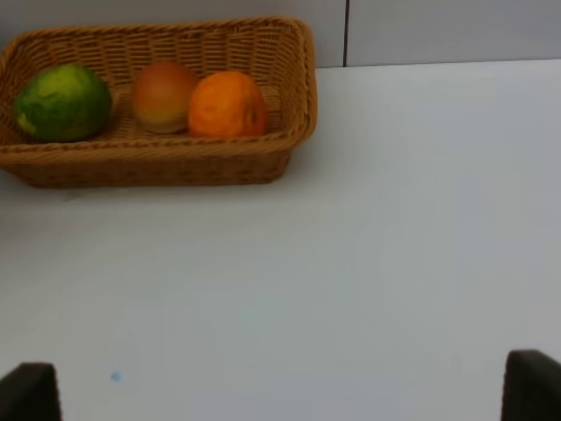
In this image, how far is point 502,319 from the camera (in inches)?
18.26

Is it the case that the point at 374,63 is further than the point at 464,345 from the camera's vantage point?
Yes

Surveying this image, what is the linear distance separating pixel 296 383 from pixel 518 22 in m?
0.463

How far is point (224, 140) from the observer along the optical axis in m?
0.520

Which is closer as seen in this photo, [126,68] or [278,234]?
[278,234]

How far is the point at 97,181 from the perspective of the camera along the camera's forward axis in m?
0.567

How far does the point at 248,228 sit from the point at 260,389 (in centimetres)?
15.3

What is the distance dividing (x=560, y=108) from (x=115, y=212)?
444mm

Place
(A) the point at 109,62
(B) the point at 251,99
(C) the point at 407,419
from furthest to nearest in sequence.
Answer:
(A) the point at 109,62 > (B) the point at 251,99 > (C) the point at 407,419

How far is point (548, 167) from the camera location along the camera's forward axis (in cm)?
58.5

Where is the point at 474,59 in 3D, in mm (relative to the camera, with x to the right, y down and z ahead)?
(210, -164, 709)

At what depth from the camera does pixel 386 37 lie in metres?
0.688

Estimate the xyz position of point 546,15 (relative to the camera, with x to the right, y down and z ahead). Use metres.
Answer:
(0.272, -0.200, 0.673)

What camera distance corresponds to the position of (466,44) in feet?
2.281

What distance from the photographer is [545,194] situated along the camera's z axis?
0.559 m

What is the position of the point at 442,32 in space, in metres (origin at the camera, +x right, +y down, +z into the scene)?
(0.170, -0.187, 0.684)

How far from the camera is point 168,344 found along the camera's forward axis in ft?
1.481

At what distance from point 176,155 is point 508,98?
358 mm

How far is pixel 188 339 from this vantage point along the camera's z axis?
0.455 metres

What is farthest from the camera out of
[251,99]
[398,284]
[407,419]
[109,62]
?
[109,62]

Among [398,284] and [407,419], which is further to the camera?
[398,284]

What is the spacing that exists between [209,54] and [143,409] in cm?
38.2

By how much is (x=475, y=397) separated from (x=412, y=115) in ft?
1.036
